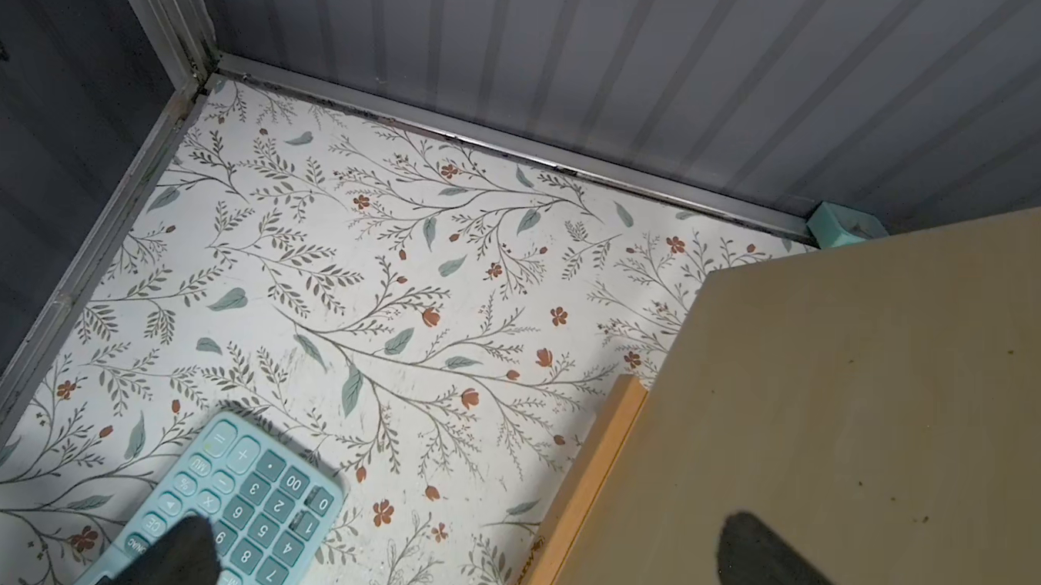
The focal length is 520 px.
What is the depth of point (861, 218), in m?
0.522
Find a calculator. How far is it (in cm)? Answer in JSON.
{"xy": [267, 502], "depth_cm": 37.2}
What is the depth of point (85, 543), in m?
0.365
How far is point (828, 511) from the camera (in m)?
0.238
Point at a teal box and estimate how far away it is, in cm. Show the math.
Location: (842, 225)
Edge pixels: (809, 228), (874, 216)
Size in the image = sqrt((874 - 809)^2 + (228 - 216)^2) = 66 px
Actual size: about 6.4 cm
Depth = focal length * actual size / size in the image = 520 * 6.4 / 66 = 50.4 cm
